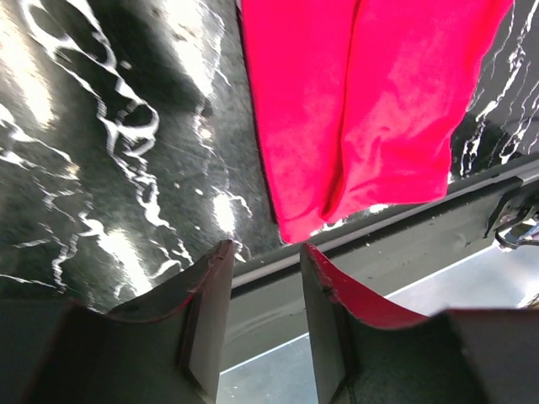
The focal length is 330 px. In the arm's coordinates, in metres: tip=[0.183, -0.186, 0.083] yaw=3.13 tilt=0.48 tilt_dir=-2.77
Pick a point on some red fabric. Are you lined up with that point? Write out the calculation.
Red fabric: pixel (364, 84)
Where the gripper would land: (215, 166)
Gap right in the picture: about 0.093 m
Gap up in the picture: about 0.041 m
Picture right, in the arm's axes = (cos(yaw), sin(yaw)) = (cos(3.13), sin(3.13)) = (-1.000, 0.012)
Picture up, in the arm's axes = (-sin(yaw), cos(yaw)) = (-0.012, -1.000)
Move = gap right * picture right + gap up * picture up = 0.093 * (-1.000, 0.012) + 0.041 * (-0.012, -1.000) = (-0.093, -0.040) m
Target = tip + move = (0.183, -0.186) + (-0.093, -0.040) = (0.090, -0.226) m
Length of the move = sqrt((-0.093)^2 + (-0.040)^2) = 0.101 m
Lined up (within 0.02 m)? 0.101 >= 0.02, so no
